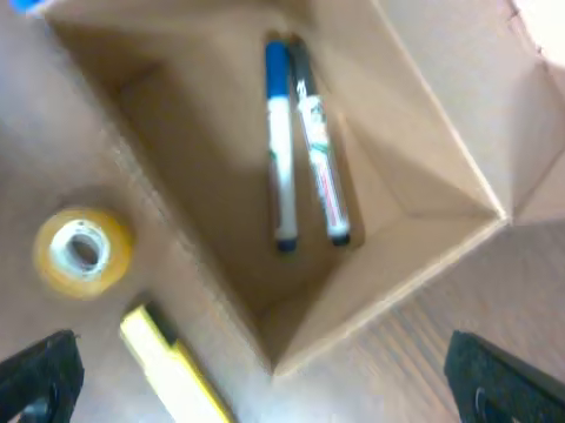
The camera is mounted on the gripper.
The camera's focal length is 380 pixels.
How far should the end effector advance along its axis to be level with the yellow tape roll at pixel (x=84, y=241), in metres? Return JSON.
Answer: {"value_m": 0.158}
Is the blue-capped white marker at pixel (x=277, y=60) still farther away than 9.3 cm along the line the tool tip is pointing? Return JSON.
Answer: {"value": true}
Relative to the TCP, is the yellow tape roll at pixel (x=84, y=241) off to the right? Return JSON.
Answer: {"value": false}
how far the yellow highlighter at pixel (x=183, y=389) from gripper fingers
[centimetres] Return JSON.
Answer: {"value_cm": 19.2}
